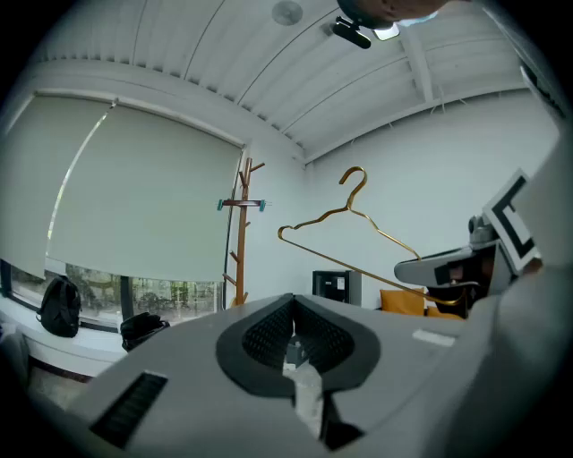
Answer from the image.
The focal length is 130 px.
[INFO] pixel <173, 182> depth value: 1.00 meters
[INFO] farthest of pixel <354, 142> and the coat stand at <243, 235>: pixel <354, 142>
[INFO] pixel <167, 260> observed depth: 0.89 meters
[INFO] the coat stand at <243, 235> distance from pixel <216, 305>: 1.17 meters
